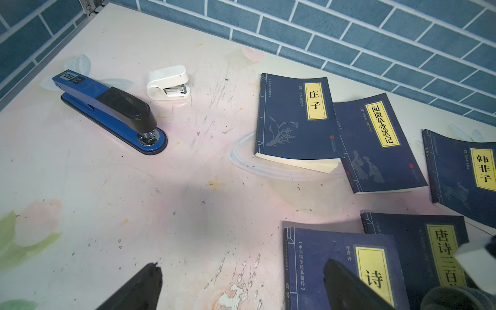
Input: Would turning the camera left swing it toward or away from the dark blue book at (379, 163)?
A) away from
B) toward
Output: A
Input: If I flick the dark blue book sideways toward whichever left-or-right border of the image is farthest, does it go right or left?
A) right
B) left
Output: B
